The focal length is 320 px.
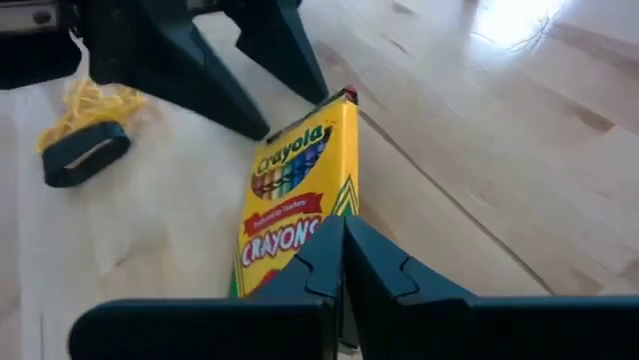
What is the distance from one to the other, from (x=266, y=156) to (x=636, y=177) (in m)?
0.172

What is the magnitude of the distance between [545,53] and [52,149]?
0.320 metres

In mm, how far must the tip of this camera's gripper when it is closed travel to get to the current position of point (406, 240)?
55

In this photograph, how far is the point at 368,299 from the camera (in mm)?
77

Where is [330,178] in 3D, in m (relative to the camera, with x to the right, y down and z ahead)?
(0.005, 0.000, 0.127)

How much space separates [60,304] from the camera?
0.176 metres

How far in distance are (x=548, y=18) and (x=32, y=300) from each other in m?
0.352

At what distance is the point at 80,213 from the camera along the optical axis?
0.208m

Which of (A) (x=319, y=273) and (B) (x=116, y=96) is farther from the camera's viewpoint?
(B) (x=116, y=96)

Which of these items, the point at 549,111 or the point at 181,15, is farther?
the point at 549,111

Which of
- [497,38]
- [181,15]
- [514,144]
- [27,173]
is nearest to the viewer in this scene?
[181,15]

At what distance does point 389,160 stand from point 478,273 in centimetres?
7.0

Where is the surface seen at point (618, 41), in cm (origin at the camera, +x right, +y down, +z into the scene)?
(17.1, -7.7, 18.3)

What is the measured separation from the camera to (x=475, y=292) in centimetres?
13.4

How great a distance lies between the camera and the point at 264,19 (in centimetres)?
18.3

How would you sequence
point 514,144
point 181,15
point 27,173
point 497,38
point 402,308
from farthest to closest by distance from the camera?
point 27,173 → point 497,38 → point 514,144 → point 181,15 → point 402,308

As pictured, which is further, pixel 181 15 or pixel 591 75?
pixel 591 75

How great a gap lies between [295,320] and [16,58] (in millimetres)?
162

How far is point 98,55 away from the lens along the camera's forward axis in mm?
130

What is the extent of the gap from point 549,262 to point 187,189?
0.190m

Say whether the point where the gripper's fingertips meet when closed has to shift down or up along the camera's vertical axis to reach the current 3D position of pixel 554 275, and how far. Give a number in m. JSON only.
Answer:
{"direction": "down", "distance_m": 0.021}

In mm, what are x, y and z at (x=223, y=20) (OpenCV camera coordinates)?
(-85, -142, 291)

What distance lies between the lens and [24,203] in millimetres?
225

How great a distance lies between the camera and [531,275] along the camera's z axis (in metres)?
0.133

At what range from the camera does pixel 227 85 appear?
13.7 cm

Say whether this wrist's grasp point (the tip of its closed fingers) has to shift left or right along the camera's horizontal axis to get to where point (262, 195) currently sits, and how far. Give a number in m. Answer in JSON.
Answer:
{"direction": "left", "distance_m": 0.037}

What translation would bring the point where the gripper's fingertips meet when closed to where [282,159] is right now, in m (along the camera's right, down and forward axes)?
(-0.028, -0.028, 0.050)
